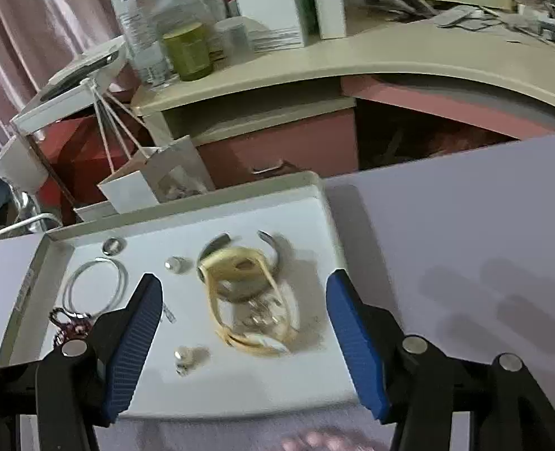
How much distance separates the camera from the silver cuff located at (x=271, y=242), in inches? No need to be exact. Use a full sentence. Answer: The depth of the silver cuff located at (x=271, y=242) is 11 inches.
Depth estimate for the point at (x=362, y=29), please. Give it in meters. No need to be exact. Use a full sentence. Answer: The point at (x=362, y=29) is at a depth of 0.60 meters.
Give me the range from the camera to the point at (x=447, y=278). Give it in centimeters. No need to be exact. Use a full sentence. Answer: In camera coordinates, the point at (x=447, y=278) has a depth of 23 centimeters.
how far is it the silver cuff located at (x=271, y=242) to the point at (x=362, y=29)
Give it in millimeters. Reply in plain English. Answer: Straight-line distance, the silver cuff located at (x=271, y=242) to the point at (x=362, y=29): 547 millimeters.
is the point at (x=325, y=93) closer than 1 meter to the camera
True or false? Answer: true
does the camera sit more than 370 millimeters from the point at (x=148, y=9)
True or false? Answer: true
